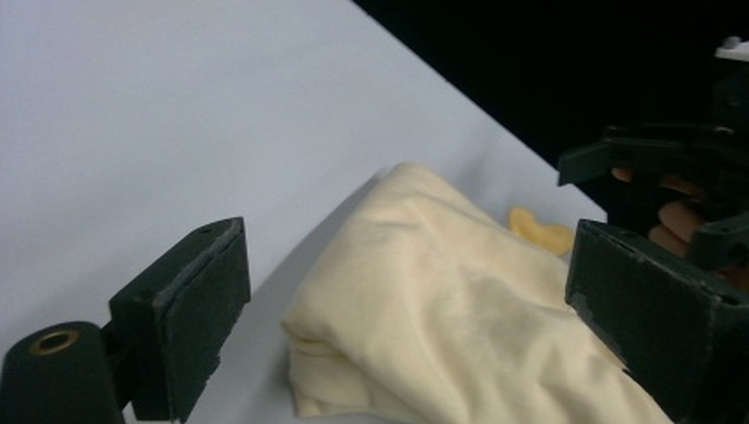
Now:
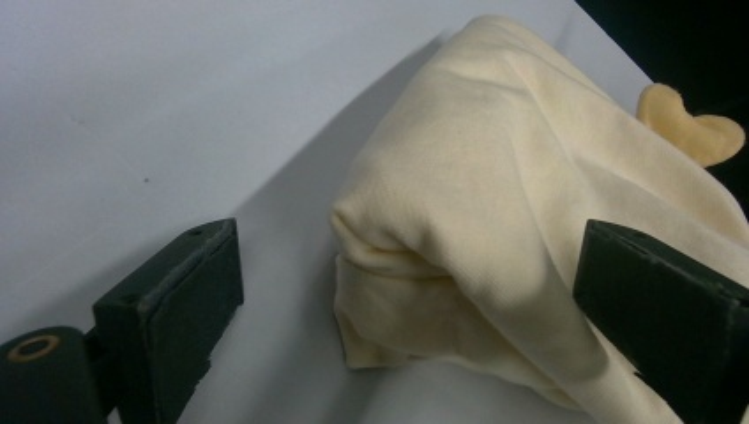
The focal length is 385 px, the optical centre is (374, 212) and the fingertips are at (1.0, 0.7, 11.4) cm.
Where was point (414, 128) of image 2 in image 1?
[331, 265]
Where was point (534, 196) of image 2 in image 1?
[413, 300]
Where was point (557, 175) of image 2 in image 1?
[434, 283]
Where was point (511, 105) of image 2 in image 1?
[403, 240]
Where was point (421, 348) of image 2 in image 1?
[345, 401]
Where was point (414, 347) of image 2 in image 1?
[340, 400]
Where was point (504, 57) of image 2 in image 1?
[406, 203]
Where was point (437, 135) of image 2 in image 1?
[343, 269]
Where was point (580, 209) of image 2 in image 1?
[449, 304]
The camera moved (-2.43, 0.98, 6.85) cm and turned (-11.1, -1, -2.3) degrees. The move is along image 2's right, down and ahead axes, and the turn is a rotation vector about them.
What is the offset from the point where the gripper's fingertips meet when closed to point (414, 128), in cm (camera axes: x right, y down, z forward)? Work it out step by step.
Same point in image 1: (331, 265)
Lens distortion: small
Without the rotation = (331, 265) rotated by (11.1, 1, 2.3) degrees = (338, 188)
Disparity in x = 338 - 414 = -76 px
Pixels from centre = 338 - 374 = -36 px
Depth = (focal length × move right - pixels from centre × move ahead) / disparity = (385 × (-2.43) - (-36) × 6.85) / (-76) = (-935.55 - (-246.6)) / (-76) = -688.95 / (-76) = 9.1 cm
Right of the camera = (x - centre x) × depth / focal length = (414 - 374) × 9.1 / 385 = 0.9 cm
Down from the camera = (y - centre y) × depth / focal length = (128 - 212) × 9.1 / 385 = -2.0 cm
Offset = (right, down, depth) - fingertips = (0.9, -2.0, 9.1) - (1.0, 0.7, 11.4) = (-0.1, -2.7, -2.3) cm
Between the fingers? no
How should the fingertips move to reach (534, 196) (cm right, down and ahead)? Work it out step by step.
Same point in image 1: (413, 300)
Lens distortion: small
Without the rotation = (413, 300) rotated by (11.1, 1, 2.3) degrees = (417, 226)
Disparity in x = 417 - 534 = -117 px
Pixels from centre = 417 - 374 = 43 px
Depth = (focal length × move right - pixels from centre × move ahead) / disparity = (385 × (-2.43) - 43 × 6.85) / (-117) = (-935.55 - 294.55) / (-117) = -1230.1 / (-117) = 10.5 cm
Right of the camera = (x - centre x) × depth / focal length = (534 - 374) × 10.5 / 385 = 4.4 cm
Down from the camera = (y - centre y) × depth / focal length = (196 - 212) × 10.5 / 385 = -0.4 cm
Offset = (right, down, depth) - fingertips = (4.4, -0.4, 10.5) - (1.0, 0.7, 11.4) = (3.4, -1.1, -0.9) cm
Between the fingers? maybe
